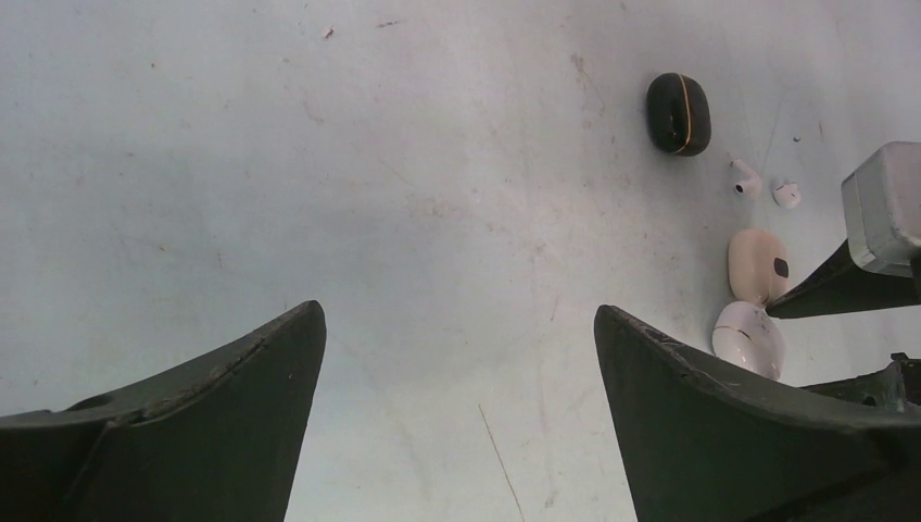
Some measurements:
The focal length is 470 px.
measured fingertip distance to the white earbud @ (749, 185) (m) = 0.285
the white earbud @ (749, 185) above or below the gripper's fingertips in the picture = above
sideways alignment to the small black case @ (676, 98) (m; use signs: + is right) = 0.136
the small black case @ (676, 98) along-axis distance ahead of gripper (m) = 0.182
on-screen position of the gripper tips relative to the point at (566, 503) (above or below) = above
